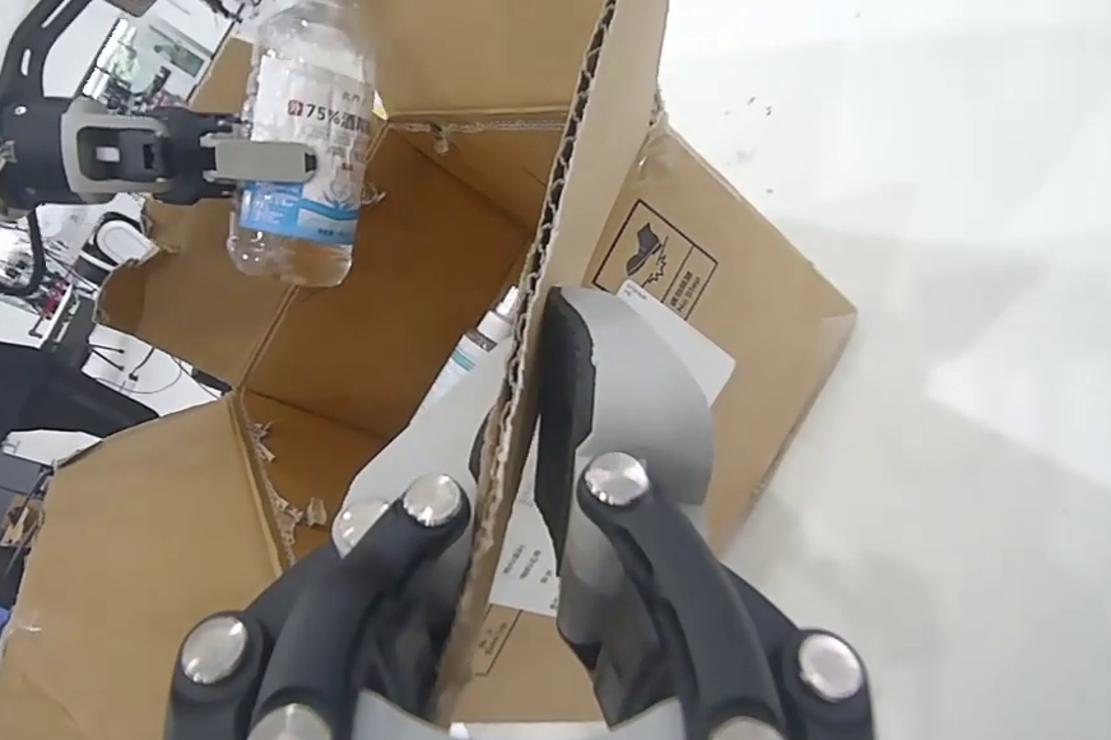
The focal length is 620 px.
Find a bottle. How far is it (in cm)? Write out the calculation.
Position in the image: (315, 63)
Edges: (244, 106), (369, 122)
Size in pixels = √((369 - 244)² + (122 - 106)²) = 126 px
True size ≈ 6.5 cm
Distance = focal length × true size / size in pixels = 620 × 6.5 / 126 = 32.0 cm
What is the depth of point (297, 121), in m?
0.319
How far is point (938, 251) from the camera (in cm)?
27.7
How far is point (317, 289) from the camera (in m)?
0.431
